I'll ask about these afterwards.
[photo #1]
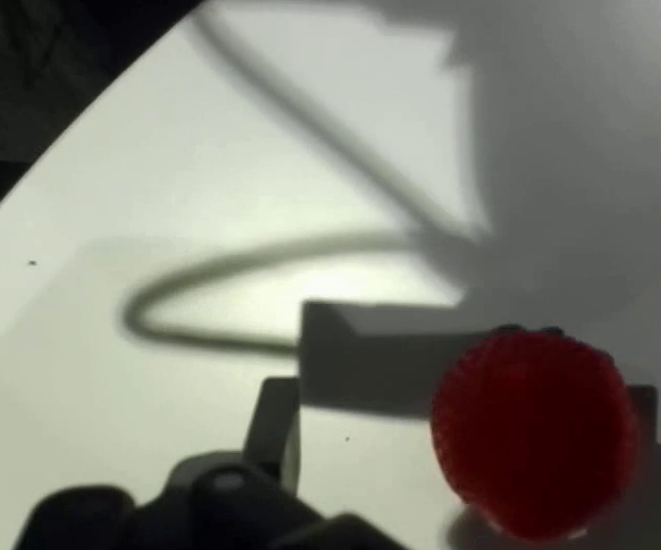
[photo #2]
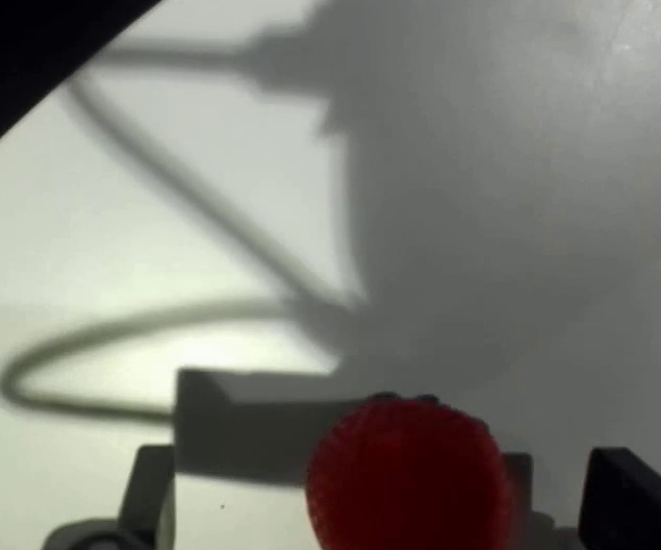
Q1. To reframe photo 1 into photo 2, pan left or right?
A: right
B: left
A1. A

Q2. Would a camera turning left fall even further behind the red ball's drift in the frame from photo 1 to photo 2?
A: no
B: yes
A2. A

